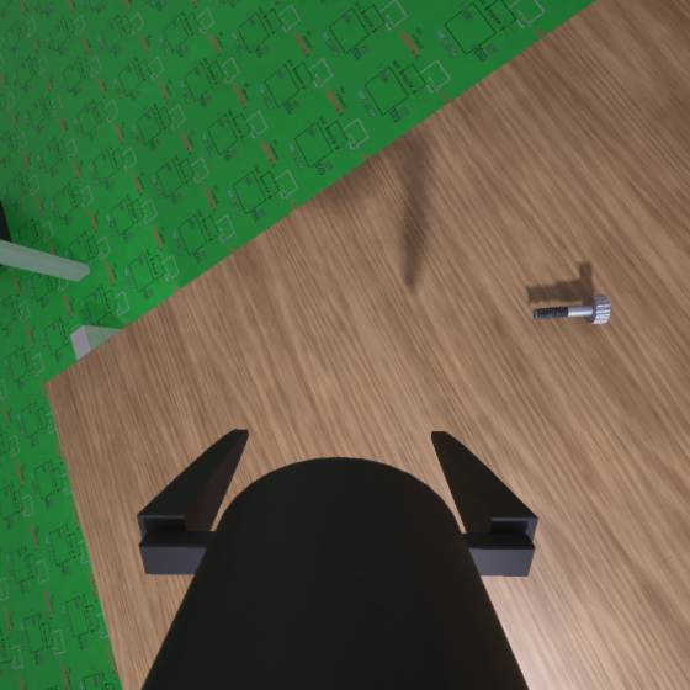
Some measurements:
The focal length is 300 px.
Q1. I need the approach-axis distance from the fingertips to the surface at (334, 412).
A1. approx. 8.0 cm

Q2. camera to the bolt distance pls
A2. approx. 19.6 cm

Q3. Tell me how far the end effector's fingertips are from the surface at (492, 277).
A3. approx. 16.1 cm

